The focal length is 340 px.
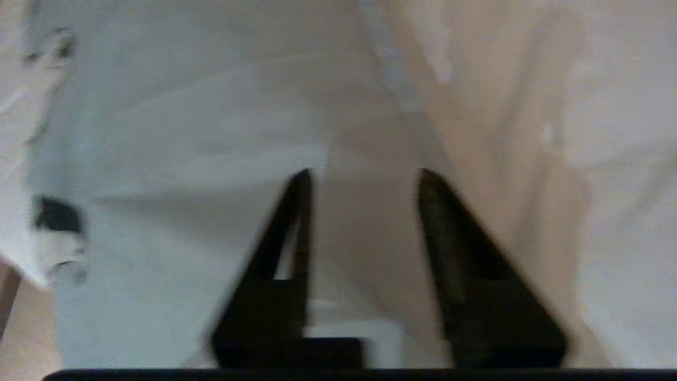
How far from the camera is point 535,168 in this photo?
260 millimetres

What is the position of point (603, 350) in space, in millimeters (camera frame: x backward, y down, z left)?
(-227, 106, -179)

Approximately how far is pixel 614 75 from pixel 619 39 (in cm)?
3.0

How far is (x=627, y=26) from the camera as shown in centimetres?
25.8

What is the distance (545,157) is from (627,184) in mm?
55

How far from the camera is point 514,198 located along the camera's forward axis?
26.1 cm

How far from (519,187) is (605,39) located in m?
0.133

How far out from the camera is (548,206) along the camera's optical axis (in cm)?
25.3

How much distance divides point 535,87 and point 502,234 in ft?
0.399

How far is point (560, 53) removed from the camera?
10.62 inches

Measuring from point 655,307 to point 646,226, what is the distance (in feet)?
0.174

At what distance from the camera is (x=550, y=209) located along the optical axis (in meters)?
0.252

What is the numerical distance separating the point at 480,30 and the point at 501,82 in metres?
0.053

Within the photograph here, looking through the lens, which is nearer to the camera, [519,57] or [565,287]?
[565,287]

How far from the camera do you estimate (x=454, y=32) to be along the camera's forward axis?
30.2 cm

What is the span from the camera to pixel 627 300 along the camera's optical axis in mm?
227

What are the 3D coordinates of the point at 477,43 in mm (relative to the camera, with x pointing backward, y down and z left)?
(-294, -129, -120)

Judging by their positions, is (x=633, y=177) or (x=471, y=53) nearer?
(x=633, y=177)

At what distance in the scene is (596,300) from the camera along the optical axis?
0.232 meters

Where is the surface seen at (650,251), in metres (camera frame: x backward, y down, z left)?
(-0.228, 0.040, -0.212)
